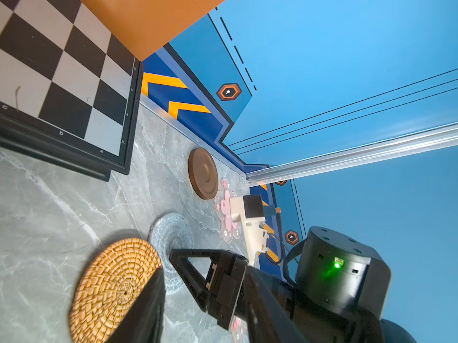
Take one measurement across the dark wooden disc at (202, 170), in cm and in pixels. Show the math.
True size ≈ 10.5 cm
Edge pixels: (198, 148), (208, 199)
Size in pixels = √((208 − 198)² + (199 − 148)²) = 52 px
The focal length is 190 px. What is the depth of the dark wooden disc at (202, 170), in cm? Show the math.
Distance = focal length × true size / size in pixels = 190 × 10.5 / 52 = 38.4 cm
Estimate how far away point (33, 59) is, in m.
0.154
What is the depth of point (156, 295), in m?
0.076
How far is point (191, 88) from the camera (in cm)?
34.7
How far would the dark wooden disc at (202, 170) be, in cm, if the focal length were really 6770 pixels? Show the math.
Distance = focal length × true size / size in pixels = 6770 × 10.5 / 52 = 1367.0 cm
